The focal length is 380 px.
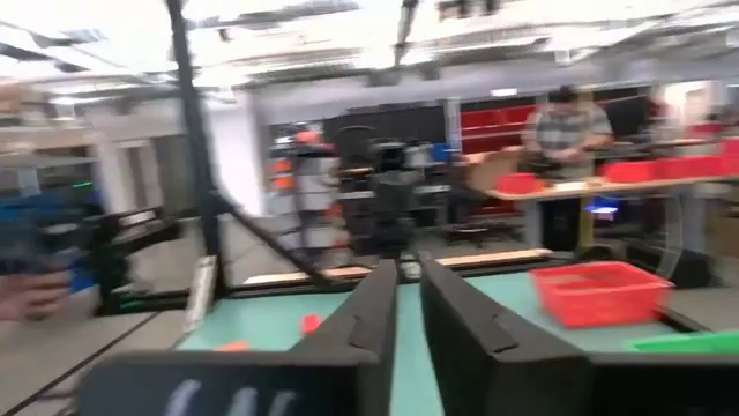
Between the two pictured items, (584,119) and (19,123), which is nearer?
(584,119)

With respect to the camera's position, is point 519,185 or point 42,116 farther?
point 42,116

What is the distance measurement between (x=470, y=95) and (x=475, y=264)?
12.653ft

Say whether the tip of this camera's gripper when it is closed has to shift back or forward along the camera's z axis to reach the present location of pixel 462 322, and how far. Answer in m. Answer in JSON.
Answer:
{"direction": "back", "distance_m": 0.038}

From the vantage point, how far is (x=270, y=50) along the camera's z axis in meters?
4.07

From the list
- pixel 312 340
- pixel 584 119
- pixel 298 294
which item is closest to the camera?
pixel 312 340

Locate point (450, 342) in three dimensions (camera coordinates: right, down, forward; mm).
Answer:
(17, 28, 79)

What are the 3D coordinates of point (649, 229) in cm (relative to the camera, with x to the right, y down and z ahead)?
(264.7, 17.3, 353.5)

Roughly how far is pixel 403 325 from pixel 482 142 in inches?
148.45

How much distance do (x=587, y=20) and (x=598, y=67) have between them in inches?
23.03

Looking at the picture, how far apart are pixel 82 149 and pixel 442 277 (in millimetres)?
4873

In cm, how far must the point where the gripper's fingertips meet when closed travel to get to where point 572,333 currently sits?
49.1

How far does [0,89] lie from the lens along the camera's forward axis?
3429 mm

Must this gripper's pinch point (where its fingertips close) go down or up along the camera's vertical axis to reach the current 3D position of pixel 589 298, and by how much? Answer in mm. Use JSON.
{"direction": "down", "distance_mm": 100}

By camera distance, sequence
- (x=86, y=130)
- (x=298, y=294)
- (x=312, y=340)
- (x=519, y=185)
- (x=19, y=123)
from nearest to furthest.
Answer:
(x=312, y=340) → (x=298, y=294) → (x=519, y=185) → (x=19, y=123) → (x=86, y=130)

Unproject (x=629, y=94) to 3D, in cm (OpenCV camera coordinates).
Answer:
(260.2, -117.8, 374.0)

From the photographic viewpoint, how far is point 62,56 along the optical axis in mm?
3743

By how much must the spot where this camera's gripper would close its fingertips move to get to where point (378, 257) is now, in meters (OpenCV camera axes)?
(0.003, 0.074, 0.647)

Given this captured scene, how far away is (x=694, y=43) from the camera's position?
13.295 feet

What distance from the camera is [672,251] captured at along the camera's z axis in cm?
263.3

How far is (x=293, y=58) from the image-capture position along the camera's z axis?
13.572 ft

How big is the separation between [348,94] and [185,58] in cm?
373.9

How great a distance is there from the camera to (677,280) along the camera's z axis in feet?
8.36

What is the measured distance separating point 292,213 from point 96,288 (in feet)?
6.84

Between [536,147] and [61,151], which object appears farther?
[61,151]

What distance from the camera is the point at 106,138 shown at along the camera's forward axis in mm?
3971

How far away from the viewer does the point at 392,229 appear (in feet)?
2.42
